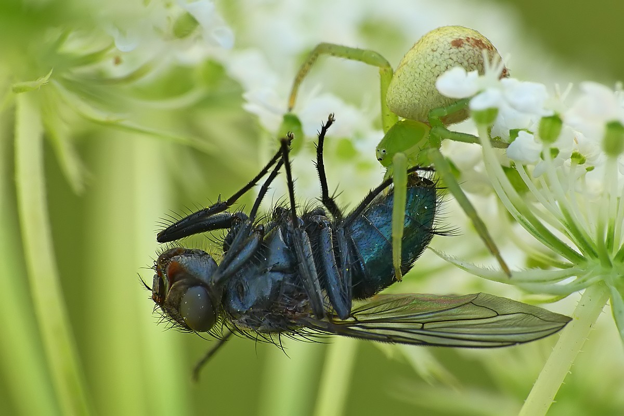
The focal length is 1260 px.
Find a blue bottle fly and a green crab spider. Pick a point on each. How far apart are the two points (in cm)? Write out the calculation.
Blue bottle fly: pixel (327, 274), depth ≈ 4.0 cm
Green crab spider: pixel (419, 114), depth ≈ 4.1 cm
Offset across the image ≈ 0.6 cm
Depth offset = 4.1 - 4.0 = 0.1 cm
Distance = √(offset across the image² + depth offset²) = √(0.6² + 0.1²) = 0.6 cm
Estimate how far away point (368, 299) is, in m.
0.041
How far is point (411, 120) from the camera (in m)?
0.042
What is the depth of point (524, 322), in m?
0.037
